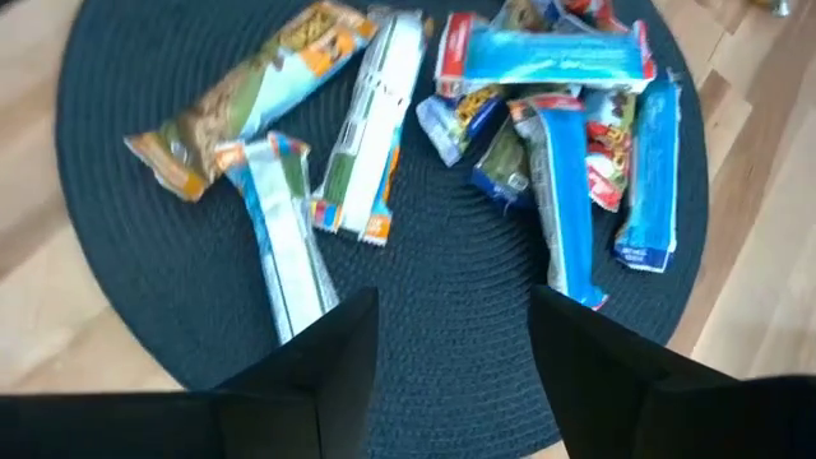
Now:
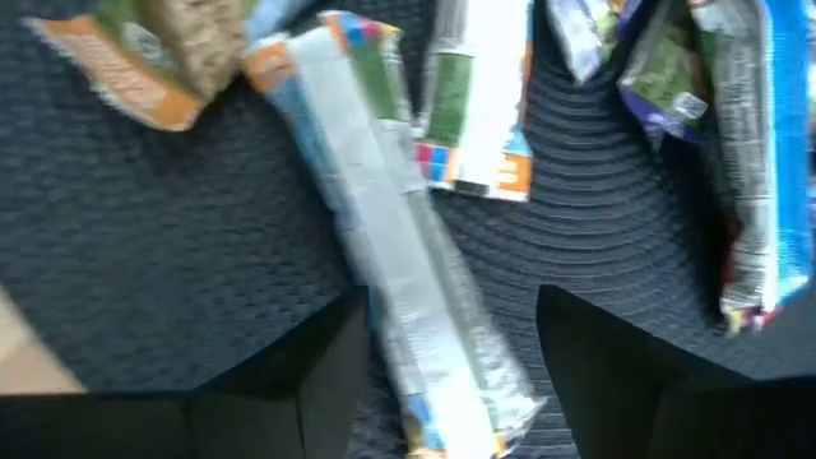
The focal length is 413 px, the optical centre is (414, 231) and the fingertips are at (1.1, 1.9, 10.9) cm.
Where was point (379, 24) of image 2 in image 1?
[299, 142]
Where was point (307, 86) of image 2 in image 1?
[252, 173]
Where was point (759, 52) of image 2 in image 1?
[547, 153]
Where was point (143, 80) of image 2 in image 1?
[177, 171]
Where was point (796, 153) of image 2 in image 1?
[579, 214]
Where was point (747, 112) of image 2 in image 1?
[544, 189]
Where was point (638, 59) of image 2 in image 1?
[488, 151]
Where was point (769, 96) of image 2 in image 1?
[552, 179]
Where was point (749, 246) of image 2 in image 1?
[552, 274]
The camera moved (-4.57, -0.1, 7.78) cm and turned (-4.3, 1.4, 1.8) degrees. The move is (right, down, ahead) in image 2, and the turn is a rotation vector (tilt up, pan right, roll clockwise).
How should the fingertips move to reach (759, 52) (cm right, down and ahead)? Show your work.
Match in image 1: (547, 153)
Lens distortion: small
Corrected for the turn = (547, 153) rotated by (4.3, -1.4, -1.8) degrees = (535, 117)
Shift in x = 535 − 759 = -224 px
Pixels from centre = 535 − 414 = 121 px
Depth = (focal length × move right − pixels from centre × move ahead) / shift = (413 × (-4.57) − 121 × 7.78) / (-224) = (-1887.41 − 941.38) / (-224) = -2828.79 / (-224) = 12.6 cm
Right of the camera = (x − centre x) × depth / focal length = (759 − 414) × 12.6 / 413 = 10.5 cm
Down from the camera = (y − centre y) × depth / focal length = (52 − 231) × 12.6 / 413 = -5.5 cm
Offset = (right, down, depth) − fingertips = (10.5, -5.5, 12.6) − (1.1, 1.9, 10.9) = (9.4, -7.4, 1.7) cm
Would closing now pinch that exact spot? no
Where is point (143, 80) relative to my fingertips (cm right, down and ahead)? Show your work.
Match in image 1: (177, 171)
Lens distortion: small
Corrected for the turn = (177, 171) rotated by (4.3, -1.4, -1.8) degrees = (158, 146)
Shift in y = 146 − 80 = 66 px
Pixels from centre = 146 − 231 = -85 px
Depth = (focal length × move down − pixels from centre × move ahead) / shift = (413 × (-0.1) − (-85) × 7.78) / 66 = (-41.3 − (-661.3)) / 66 = 620 / 66 = 9.4 cm
Right of the camera ≈ -6.3 cm
Down from the camera ≈ -3.5 cm
Offset = (right, down, depth) − fingertips = (-6.3, -3.5, 9.4) − (1.1, 1.9, 10.9) = (-7.4, -5.4, -1.5) cm
Would closing now pinch that exact spot? no
